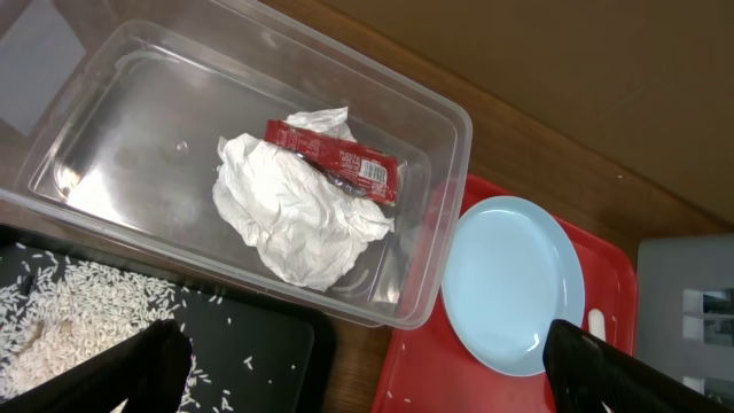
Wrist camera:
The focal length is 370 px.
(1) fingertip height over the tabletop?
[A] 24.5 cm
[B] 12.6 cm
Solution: [A] 24.5 cm
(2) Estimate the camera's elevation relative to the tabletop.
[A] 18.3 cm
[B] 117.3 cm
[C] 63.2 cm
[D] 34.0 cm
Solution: [D] 34.0 cm
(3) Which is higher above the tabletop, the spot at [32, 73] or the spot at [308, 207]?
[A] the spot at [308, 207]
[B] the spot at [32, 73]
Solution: [B] the spot at [32, 73]
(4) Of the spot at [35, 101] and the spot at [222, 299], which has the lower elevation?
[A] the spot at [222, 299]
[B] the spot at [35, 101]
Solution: [A] the spot at [222, 299]
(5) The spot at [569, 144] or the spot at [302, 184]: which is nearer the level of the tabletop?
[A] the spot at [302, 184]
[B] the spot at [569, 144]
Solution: [B] the spot at [569, 144]
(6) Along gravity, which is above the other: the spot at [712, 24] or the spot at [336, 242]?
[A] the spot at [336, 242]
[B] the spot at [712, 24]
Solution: [B] the spot at [712, 24]
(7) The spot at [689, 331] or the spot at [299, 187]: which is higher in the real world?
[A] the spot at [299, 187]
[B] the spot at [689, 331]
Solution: [B] the spot at [689, 331]
